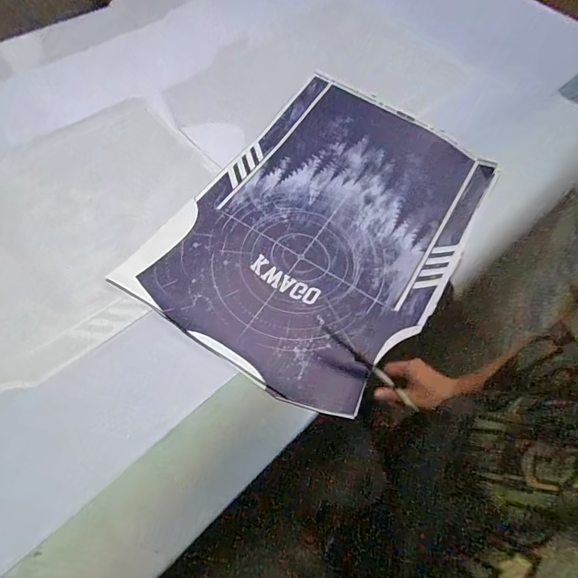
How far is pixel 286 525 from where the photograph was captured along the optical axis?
22.81 inches

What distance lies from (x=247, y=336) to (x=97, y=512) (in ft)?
1.055

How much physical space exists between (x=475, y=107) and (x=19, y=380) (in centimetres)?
137.8

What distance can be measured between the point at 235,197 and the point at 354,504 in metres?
0.597

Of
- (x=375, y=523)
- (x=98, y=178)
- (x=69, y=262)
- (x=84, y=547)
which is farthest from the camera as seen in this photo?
(x=98, y=178)

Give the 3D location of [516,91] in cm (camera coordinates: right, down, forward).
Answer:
(63.8, -55.3, 110.0)

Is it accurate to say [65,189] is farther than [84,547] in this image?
Yes

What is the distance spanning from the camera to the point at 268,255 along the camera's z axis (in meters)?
0.745

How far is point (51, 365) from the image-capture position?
63.0 centimetres

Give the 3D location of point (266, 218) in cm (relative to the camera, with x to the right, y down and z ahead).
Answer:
(-4.4, -14.1, 78.6)

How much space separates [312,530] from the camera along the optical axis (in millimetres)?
577

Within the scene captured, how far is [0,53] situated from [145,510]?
3.648 ft

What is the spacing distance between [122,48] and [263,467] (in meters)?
1.176

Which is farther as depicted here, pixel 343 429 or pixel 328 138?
pixel 328 138

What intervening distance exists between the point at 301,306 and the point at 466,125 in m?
0.986

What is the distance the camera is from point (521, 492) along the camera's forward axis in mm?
544

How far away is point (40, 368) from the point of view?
2.056 feet

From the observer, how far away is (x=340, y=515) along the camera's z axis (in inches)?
22.98

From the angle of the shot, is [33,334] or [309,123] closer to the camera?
[33,334]

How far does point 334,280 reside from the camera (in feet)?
2.401

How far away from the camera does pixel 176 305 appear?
68.0 cm

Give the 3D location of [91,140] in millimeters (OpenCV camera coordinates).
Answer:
(-433, -325, 858)

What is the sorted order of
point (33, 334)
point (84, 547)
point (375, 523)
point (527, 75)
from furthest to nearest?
point (527, 75) > point (33, 334) > point (375, 523) > point (84, 547)
